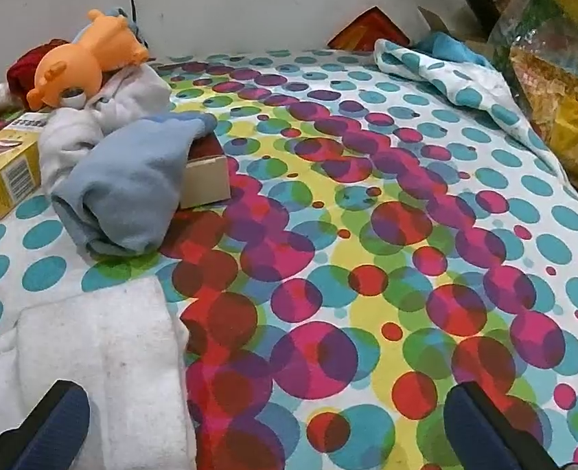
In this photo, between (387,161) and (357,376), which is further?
(387,161)

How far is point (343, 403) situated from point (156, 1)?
43.1cm

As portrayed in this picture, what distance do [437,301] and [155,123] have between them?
0.541 ft

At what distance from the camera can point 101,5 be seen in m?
0.38

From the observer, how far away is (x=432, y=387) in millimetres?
145

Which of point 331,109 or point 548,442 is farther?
point 331,109

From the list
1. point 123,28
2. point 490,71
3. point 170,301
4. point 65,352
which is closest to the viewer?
point 65,352

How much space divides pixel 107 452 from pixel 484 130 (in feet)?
1.09

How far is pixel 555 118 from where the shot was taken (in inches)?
11.40

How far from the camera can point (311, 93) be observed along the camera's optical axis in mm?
346

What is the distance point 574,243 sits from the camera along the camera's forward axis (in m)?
0.21

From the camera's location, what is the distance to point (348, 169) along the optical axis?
0.26 metres

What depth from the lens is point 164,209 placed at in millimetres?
190

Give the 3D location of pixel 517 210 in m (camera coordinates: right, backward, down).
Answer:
(0.139, -0.230, -0.017)

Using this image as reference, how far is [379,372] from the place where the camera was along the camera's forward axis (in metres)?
0.15

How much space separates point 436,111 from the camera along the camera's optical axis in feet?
1.09

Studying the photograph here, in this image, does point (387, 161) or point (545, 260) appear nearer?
point (545, 260)

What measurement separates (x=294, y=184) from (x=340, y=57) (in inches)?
10.04

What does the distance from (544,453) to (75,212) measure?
7.44 inches

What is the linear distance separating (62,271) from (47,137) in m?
0.09

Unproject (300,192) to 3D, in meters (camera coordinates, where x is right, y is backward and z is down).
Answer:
(0.006, -0.236, -0.024)

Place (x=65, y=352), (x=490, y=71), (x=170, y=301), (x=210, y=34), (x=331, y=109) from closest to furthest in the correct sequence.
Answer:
(x=65, y=352), (x=170, y=301), (x=331, y=109), (x=490, y=71), (x=210, y=34)

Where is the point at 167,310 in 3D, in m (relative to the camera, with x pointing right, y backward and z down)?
(-0.038, -0.127, 0.023)
